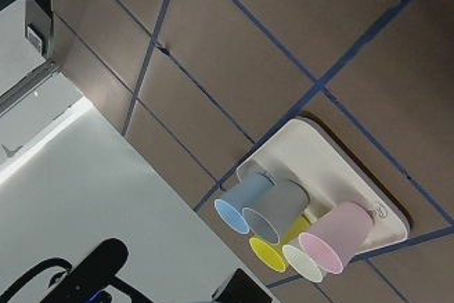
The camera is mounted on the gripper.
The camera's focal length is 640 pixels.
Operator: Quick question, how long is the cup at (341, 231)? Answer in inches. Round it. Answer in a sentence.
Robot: The overall length of the cup at (341, 231) works out to 4 in.
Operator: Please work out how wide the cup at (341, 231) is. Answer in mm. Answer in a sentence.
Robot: To grasp the cup at (341, 231), the gripper must open about 67 mm.
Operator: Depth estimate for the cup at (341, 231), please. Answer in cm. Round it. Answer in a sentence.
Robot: From where the picture was taken, the cup at (341, 231) is about 89 cm away.
